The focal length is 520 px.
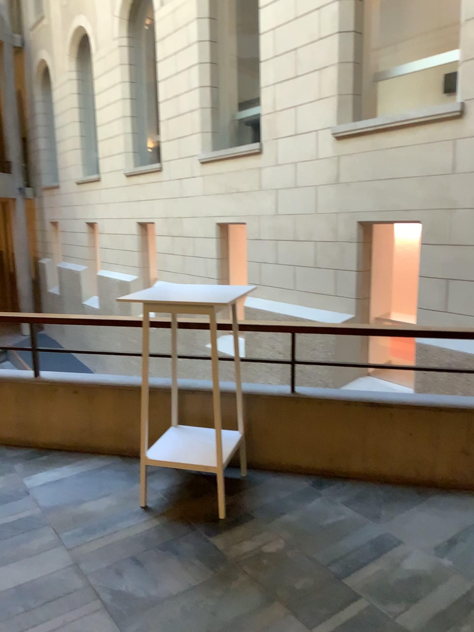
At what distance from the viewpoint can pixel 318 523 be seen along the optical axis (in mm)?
2713

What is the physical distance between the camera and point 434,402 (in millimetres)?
3062

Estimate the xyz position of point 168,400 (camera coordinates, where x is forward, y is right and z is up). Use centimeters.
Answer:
(339, -44, -59)

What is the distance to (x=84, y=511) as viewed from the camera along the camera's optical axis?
9.33ft

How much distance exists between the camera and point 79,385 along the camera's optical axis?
357cm

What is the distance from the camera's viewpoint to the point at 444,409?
3.04 meters

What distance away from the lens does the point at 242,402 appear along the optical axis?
3316mm

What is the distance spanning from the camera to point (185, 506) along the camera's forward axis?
2.87 meters

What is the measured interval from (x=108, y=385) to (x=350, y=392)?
159 centimetres

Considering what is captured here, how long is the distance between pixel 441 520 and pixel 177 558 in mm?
1364

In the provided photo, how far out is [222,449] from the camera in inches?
112

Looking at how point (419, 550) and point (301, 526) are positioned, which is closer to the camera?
point (419, 550)

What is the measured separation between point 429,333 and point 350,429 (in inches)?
29.2

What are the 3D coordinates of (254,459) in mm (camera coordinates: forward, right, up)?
(3338, 116, -955)

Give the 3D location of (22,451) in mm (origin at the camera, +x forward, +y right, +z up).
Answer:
(3605, -1469, -981)

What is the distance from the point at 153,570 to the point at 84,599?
12.5 inches

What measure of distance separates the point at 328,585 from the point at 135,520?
3.43ft

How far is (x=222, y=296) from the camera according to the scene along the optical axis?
2.80 meters

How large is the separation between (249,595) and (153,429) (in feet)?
4.36
